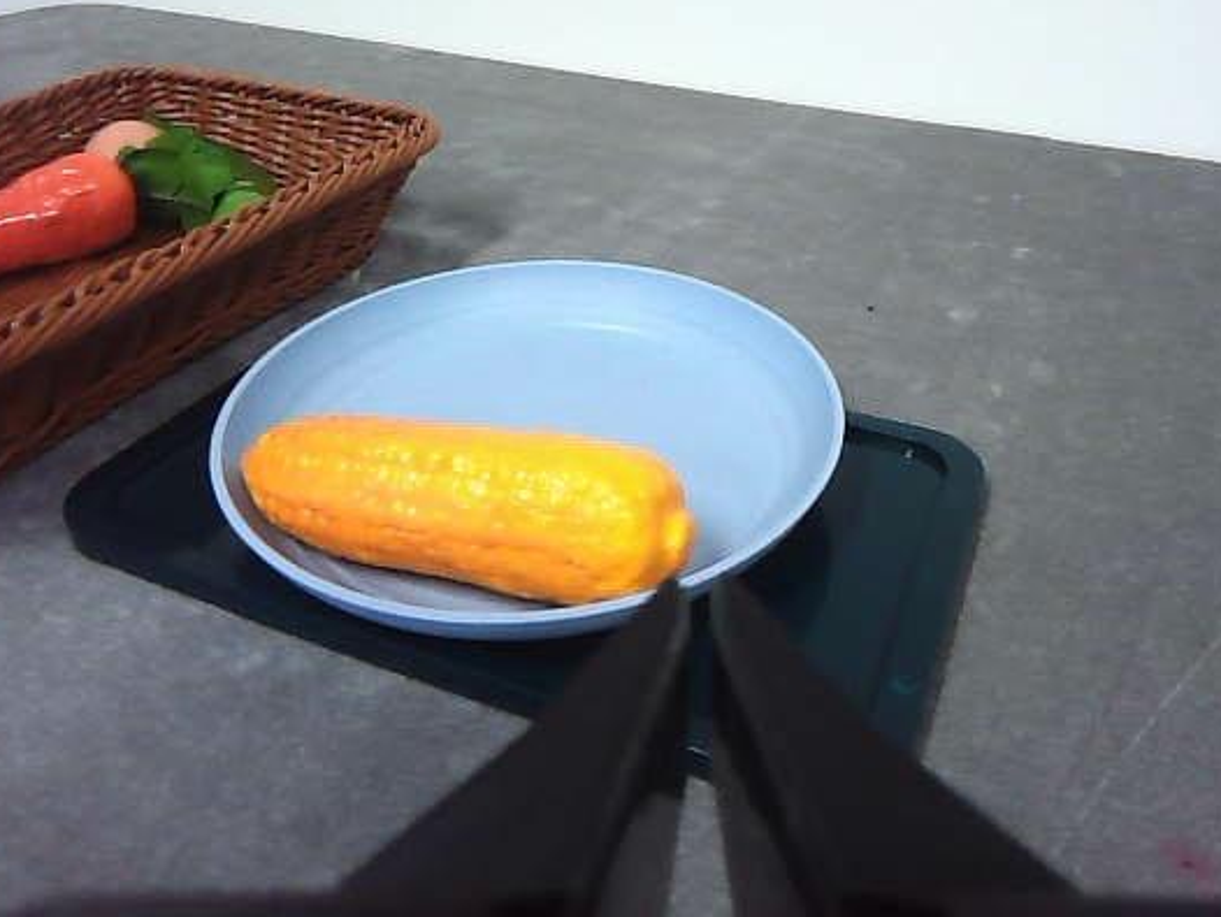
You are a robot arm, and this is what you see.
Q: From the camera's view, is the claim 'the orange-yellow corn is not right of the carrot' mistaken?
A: yes
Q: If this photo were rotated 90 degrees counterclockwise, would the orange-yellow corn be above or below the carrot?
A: above
